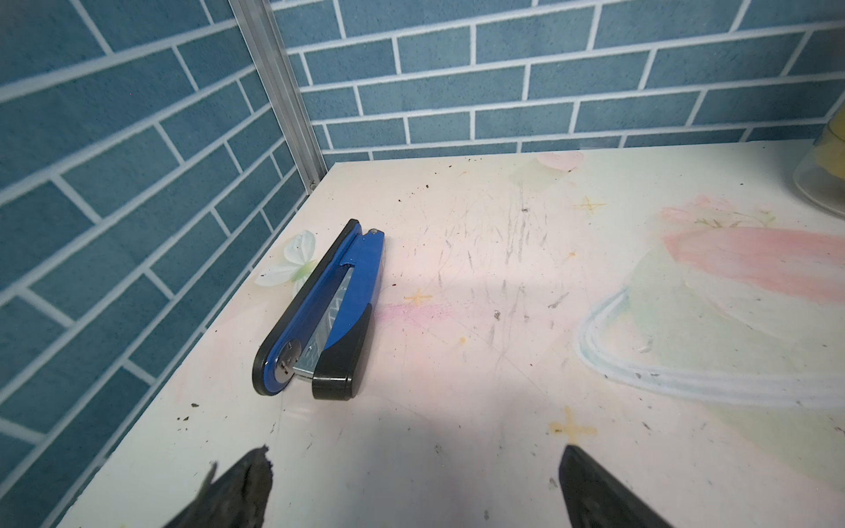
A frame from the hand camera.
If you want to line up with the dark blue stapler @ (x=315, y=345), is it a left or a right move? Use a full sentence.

With respect to the fingers, the dark blue stapler @ (x=315, y=345) is located on the left.

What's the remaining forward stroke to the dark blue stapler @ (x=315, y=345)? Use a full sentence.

Along the gripper's pointing direction, the dark blue stapler @ (x=315, y=345) lies ahead of the fingertips by 0.109 metres.

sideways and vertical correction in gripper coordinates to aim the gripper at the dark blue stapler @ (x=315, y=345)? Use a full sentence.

To center the dark blue stapler @ (x=315, y=345) on the tool axis, the gripper moves 0.070 metres left and 0.046 metres down.

